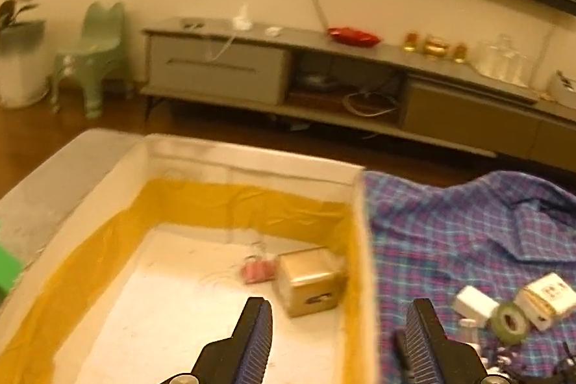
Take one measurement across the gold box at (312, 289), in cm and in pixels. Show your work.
True size ≈ 6.0 cm
Edge pixels: (303, 249), (317, 312)
Size in the image = √((317 − 303)² + (312 − 249)²) = 65 px
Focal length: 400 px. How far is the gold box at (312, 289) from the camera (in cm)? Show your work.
Depth = focal length × true size ÷ size in the image = 400 × 6.0 ÷ 65 = 36.9 cm
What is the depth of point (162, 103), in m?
1.854
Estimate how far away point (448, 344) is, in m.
0.094
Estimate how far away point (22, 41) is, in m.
1.461
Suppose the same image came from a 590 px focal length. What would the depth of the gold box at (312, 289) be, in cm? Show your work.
Depth = focal length × true size ÷ size in the image = 590 × 6.0 ÷ 65 = 54.5 cm
